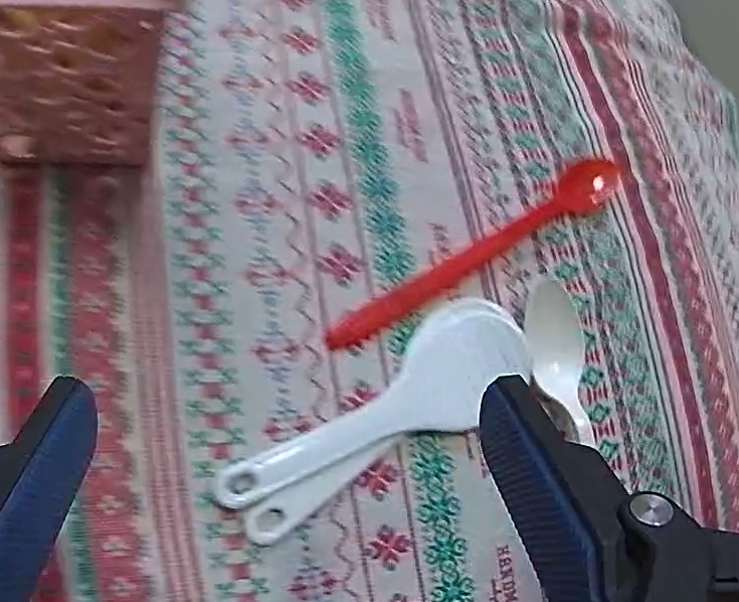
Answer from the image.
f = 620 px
[request] Given point (x=672, y=434) and point (x=162, y=254), return the one farther from the camera.
[reply] Point (x=672, y=434)
[request] Which is nearer in depth, point (x=514, y=159) or point (x=613, y=7)?
[reply] Point (x=514, y=159)
[request] Point (x=104, y=67) vs point (x=532, y=132): is the first one farther from the camera? Yes or no?
[reply] No
[request] From where this photo was taken, how far away is point (x=590, y=14)?
[reply] Roughly 36.7 centimetres
